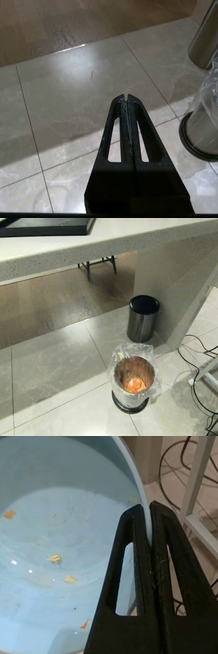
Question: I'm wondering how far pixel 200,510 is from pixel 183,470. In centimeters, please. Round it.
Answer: Around 16 centimeters, point to point.

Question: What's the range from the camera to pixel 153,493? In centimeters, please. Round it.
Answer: Pixel 153,493 sits about 96 centimeters away.

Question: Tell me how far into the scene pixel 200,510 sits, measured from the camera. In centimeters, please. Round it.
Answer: It's about 92 centimeters away.

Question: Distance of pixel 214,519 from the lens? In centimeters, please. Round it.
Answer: Approximately 90 centimeters.

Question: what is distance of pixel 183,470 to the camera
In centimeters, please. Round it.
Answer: It's 100 centimeters away.

